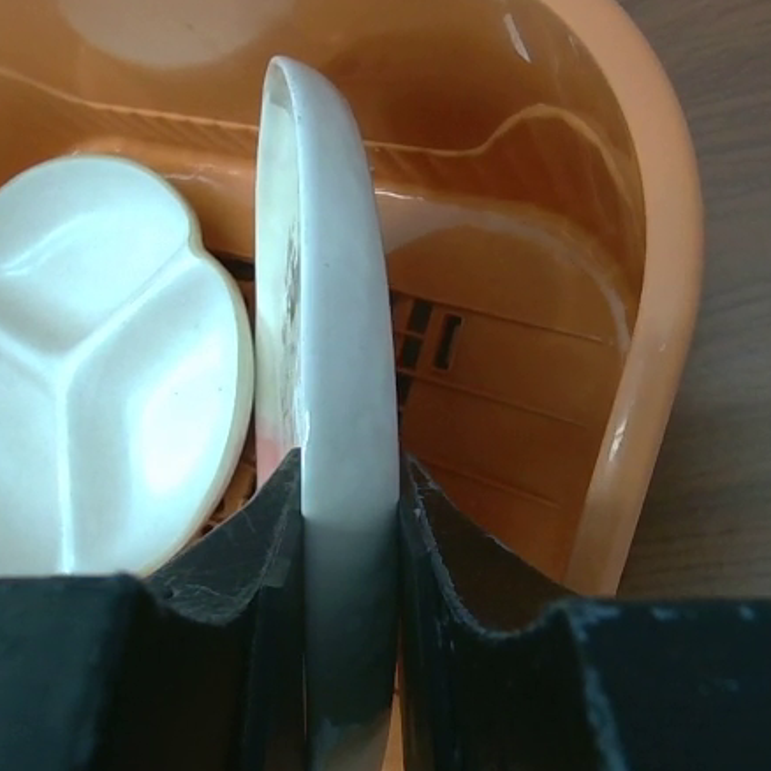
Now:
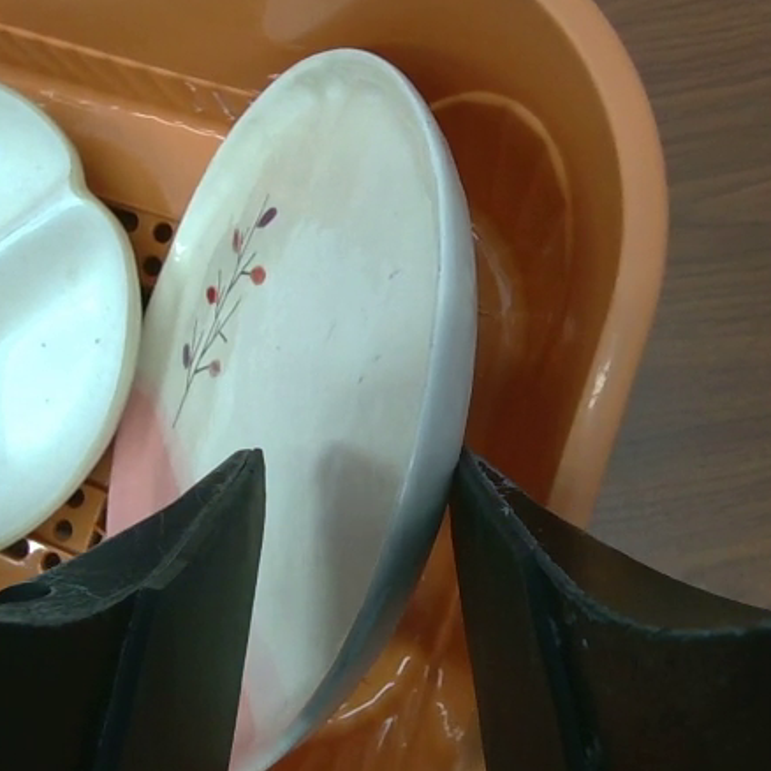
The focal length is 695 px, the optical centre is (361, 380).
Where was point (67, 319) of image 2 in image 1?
[191, 368]
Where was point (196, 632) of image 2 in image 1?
on the gripper
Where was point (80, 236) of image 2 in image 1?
[199, 292]
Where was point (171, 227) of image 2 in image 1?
hidden
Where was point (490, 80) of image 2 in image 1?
[541, 93]
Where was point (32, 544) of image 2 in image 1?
hidden
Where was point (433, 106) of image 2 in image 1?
[504, 128]
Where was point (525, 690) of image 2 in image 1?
on the gripper
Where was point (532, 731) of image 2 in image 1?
on the gripper
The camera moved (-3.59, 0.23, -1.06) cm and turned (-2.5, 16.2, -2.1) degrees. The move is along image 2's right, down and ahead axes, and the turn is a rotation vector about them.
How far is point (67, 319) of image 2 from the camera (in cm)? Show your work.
Same point in image 1: (191, 368)
Lens distortion: small
With the camera's turn undone = (191, 368) rotated by (2.5, -16.2, 2.1) degrees = (-39, 323)
Disparity in x = -39 - 67 = -106 px
Pixels from centre = -39 - 361 = -400 px
Depth = (focal length · move right - pixels from centre · move ahead) / disparity = (695 · (-3.59) - (-400) · (-1.06)) / (-106) = (-2495.05 - 424) / (-106) = -2919.05 / (-106) = 27.5 cm
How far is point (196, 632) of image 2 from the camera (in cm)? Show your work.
Same point in image 1: it moves with the camera, so can't triangulate
Depth by eye ≈ 8.9 cm
